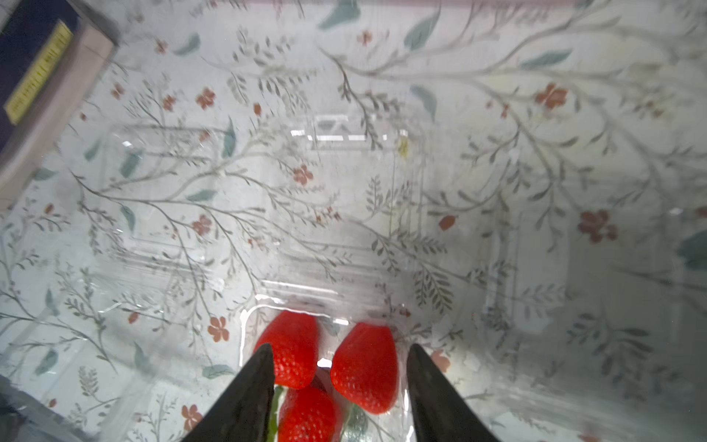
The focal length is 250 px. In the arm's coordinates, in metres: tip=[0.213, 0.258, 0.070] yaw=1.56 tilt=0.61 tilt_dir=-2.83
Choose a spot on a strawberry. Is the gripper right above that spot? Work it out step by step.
Strawberry: pixel (364, 362)
Spot straight below the gripper: (366, 312)
Gap right in the picture ≈ 0.003 m
Gap up in the picture ≈ -0.017 m
Picture right, in the arm's axes = (cos(yaw), sin(yaw)) = (cos(1.56), sin(1.56)) = (0.011, 1.000)
Picture up, in the arm's axes = (-sin(yaw), cos(yaw)) = (-1.000, 0.011)
Move = gap right × picture right + gap up × picture up = 0.003 × (0.011, 1.000) + (-0.017) × (-1.000, 0.011) = (0.017, 0.003) m
Target = tip + move = (0.213, 0.258) + (0.017, 0.003) = (0.230, 0.261) m
Length of the move = √(0.017² + 0.003²) = 0.017 m
Lined up (within 0.02 m)? 0.017 < 0.02, so yes
